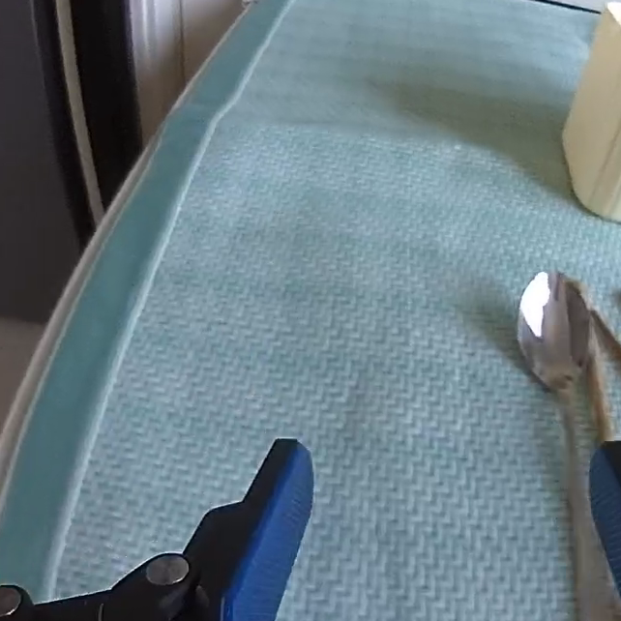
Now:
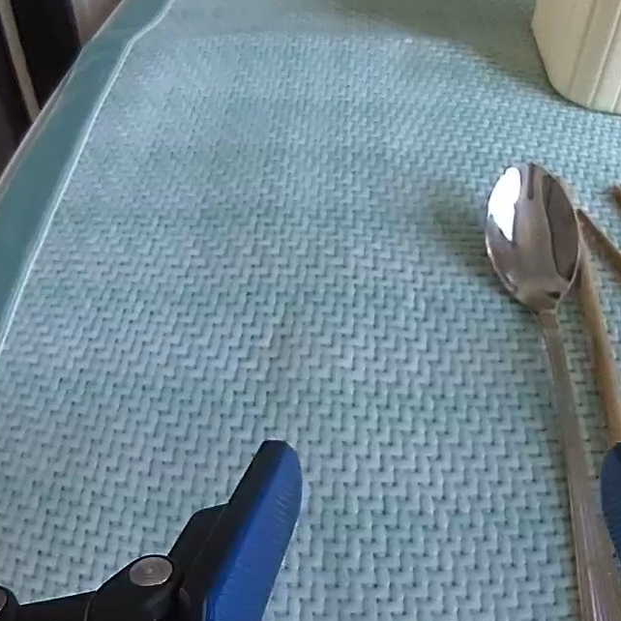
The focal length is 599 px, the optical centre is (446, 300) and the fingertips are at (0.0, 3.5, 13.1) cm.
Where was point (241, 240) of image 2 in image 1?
[321, 314]
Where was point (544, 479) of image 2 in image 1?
[554, 517]
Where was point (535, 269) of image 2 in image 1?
[555, 357]
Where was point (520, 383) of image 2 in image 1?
[540, 445]
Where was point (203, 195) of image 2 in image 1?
[287, 272]
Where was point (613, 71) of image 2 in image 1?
out of view
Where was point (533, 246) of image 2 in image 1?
[555, 339]
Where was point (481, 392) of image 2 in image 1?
[509, 449]
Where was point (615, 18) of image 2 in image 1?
out of view
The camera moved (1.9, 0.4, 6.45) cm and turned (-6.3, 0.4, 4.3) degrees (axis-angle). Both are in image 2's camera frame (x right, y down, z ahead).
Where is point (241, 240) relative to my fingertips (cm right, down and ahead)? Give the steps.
Same point in image 1: (321, 314)
Lens distortion: too large to triangulate
Depth ≈ 24.1 cm
Right of the camera ≈ -8.7 cm
Down from the camera ≈ -2.5 cm
Offset = (right, down, depth) - fingertips = (-8.7, -2.5, 24.1) - (0.0, 3.5, 13.1) = (-8.7, -6.0, 11.0) cm
Between the fingers? no
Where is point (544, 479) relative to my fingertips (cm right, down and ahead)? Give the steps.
Same point in image 1: (554, 517)
Lens distortion: too large to triangulate
Depth ≈ 19.2 cm
Right of the camera ≈ 3.2 cm
Down from the camera ≈ 6.0 cm
Offset = (right, down, depth) - fingertips = (3.2, 6.0, 19.2) - (0.0, 3.5, 13.1) = (3.2, 2.5, 6.1) cm
Between the fingers? no
